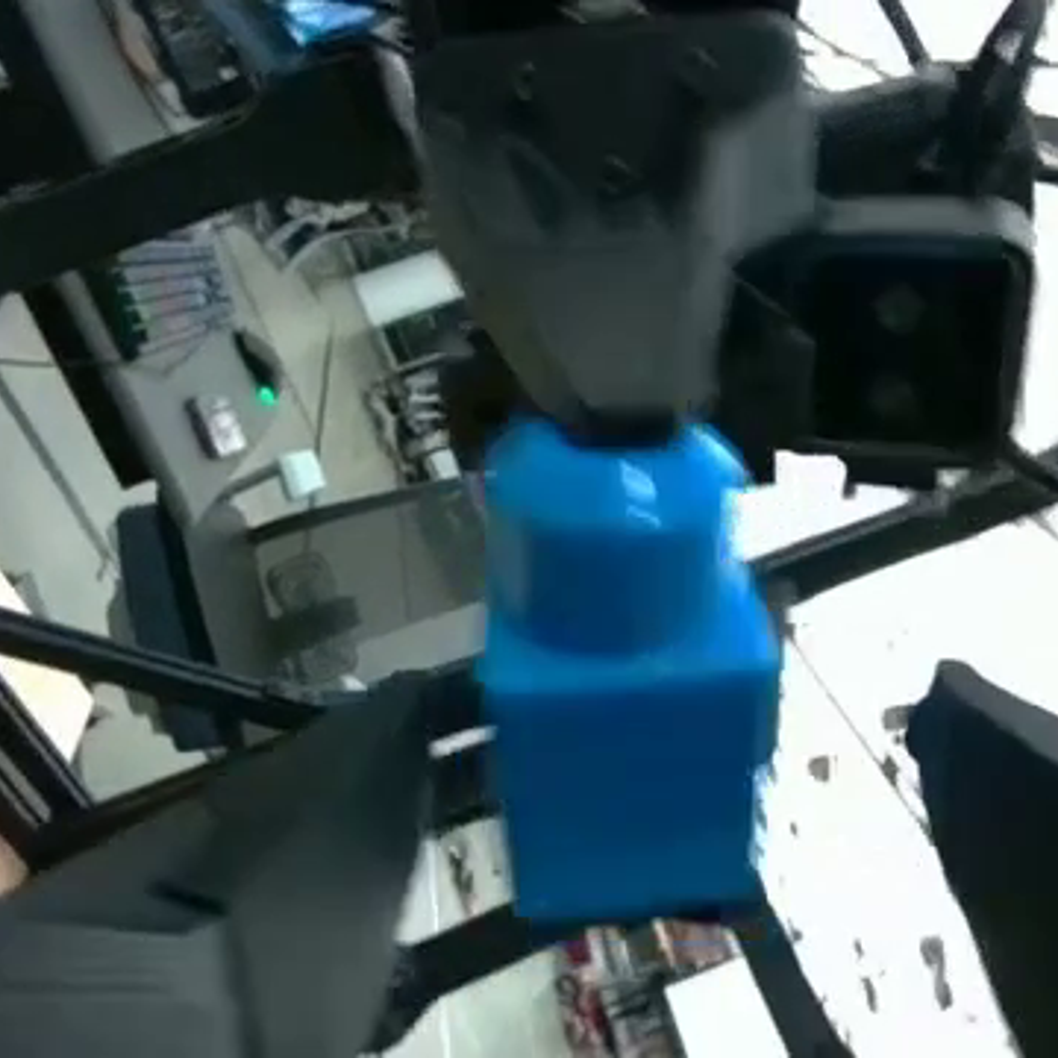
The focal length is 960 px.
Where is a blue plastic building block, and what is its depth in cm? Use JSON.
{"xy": [633, 648], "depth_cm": 9.5}
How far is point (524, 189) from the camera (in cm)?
12.9
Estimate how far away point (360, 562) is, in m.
2.207
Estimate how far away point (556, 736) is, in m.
0.097
